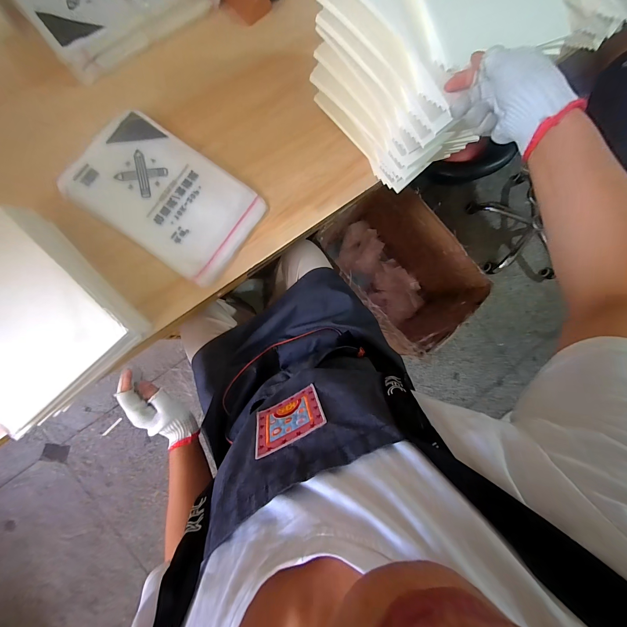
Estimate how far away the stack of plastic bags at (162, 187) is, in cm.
51.8
